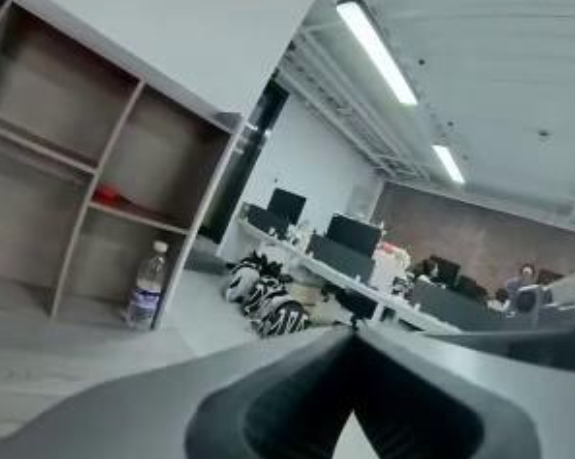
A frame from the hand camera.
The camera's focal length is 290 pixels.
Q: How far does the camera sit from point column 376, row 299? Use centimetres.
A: 239.7
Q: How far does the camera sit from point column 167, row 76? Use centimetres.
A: 67.8
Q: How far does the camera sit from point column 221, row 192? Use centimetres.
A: 376.9
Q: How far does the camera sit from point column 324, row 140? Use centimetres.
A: 451.9
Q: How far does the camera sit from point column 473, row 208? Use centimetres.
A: 426.3
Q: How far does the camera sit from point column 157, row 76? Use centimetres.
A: 65.8
